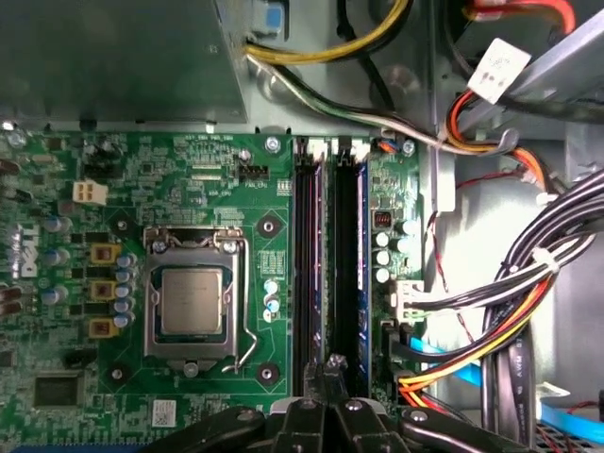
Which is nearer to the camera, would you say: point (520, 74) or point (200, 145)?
Going with point (520, 74).
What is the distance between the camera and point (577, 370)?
It's roughly 8.5 in from the lens.
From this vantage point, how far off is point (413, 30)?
Point (413, 30) sits about 8.5 in away.
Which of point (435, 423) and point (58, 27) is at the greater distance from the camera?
My answer is point (58, 27).
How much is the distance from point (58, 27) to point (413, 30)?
~7.1 in
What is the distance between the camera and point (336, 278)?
About 7.5 in.
